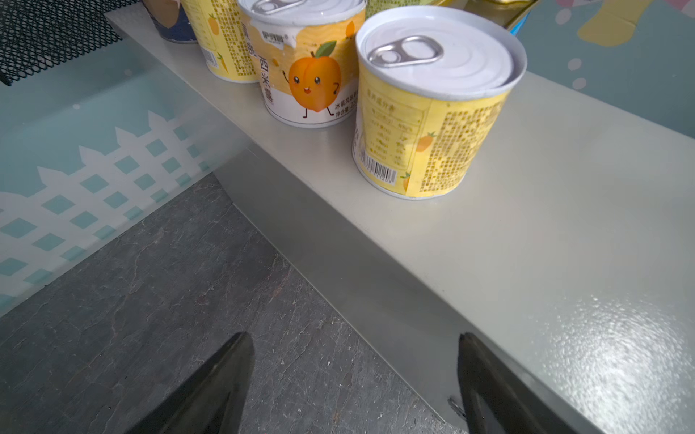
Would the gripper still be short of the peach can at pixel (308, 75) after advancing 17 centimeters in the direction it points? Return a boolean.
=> False
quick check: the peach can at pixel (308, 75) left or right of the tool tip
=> Left
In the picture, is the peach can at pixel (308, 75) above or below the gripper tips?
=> Above
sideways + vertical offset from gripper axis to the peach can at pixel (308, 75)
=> Left by 2.4 centimeters and up by 9.0 centimeters
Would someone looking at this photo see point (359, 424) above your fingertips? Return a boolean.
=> False
